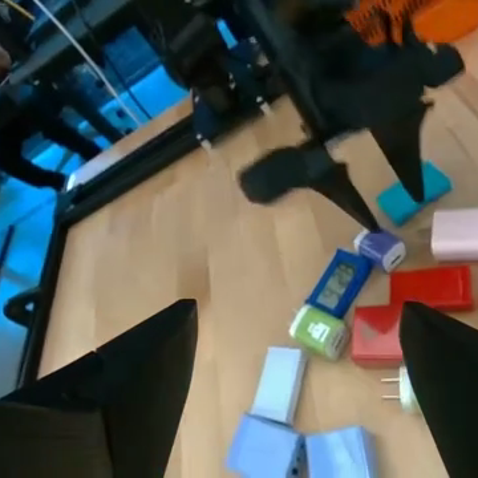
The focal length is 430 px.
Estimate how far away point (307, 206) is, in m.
0.492
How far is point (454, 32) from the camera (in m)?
0.504
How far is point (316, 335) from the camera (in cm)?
35.9
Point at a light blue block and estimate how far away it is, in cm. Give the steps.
Location: (340, 449)
Endpoints: (307, 452), (375, 452)
Apparent size = 375 - 307 = 68 px
Physical size: about 4.9 cm
Distance = focal length * physical size / apparent size = 430 * 4.9 / 68 = 31.0 cm
